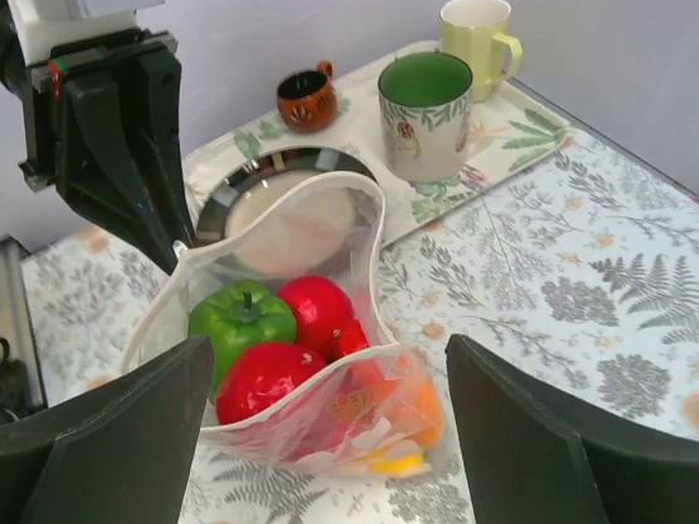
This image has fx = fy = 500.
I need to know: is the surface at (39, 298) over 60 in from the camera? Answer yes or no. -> No.
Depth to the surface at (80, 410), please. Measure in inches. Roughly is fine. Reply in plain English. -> From the lens, the surface at (80, 410) is about 3 in away.
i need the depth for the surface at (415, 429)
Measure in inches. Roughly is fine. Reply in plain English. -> The distance from the camera to the surface at (415, 429) is 14 in.
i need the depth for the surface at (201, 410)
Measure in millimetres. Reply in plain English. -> The camera is separated from the surface at (201, 410) by 137 mm.
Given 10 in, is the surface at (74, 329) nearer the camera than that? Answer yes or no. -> No.
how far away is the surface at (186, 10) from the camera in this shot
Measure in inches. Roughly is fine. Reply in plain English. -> From the viewpoint of this photo, the surface at (186, 10) is 24 in away.
